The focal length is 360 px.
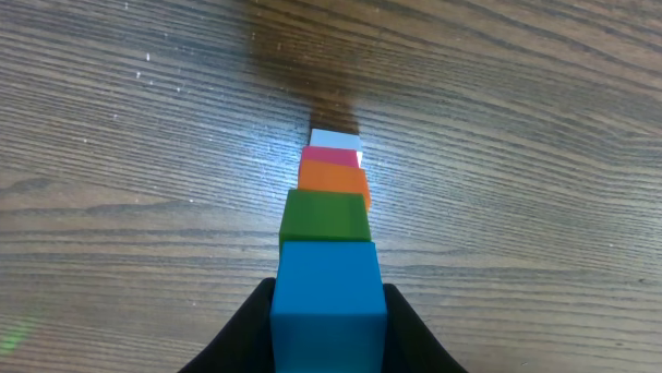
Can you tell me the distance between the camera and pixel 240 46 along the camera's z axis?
0.17 metres

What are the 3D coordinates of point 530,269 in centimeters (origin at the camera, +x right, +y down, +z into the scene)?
(13.0, 5.4, 23.1)

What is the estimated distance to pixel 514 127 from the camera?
19.0 centimetres

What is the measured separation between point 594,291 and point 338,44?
9.18 inches

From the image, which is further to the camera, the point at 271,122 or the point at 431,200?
the point at 431,200

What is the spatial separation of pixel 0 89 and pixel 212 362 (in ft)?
0.68

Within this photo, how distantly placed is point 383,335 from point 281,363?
24mm

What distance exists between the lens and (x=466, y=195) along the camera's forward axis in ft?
0.68

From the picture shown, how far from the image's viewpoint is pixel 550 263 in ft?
0.75

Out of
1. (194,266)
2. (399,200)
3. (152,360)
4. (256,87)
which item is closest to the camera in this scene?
(256,87)

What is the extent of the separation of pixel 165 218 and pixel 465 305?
0.20m

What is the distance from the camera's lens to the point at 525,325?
25.3 cm

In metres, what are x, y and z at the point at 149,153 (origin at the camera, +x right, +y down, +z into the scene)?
(-0.100, -0.018, 0.196)

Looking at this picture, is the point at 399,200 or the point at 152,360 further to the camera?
the point at 152,360

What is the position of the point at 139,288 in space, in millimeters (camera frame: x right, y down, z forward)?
(-130, 69, 238)

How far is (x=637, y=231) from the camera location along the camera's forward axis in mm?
219

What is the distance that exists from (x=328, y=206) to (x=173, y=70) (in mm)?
120

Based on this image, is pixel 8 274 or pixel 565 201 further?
pixel 8 274

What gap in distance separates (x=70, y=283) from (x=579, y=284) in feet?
1.12

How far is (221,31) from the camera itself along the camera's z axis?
0.17m

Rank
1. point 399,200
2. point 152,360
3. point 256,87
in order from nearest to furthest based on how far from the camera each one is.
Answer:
point 256,87
point 399,200
point 152,360

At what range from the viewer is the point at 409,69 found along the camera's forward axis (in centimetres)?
17.7

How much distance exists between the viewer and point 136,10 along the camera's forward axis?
0.17 meters
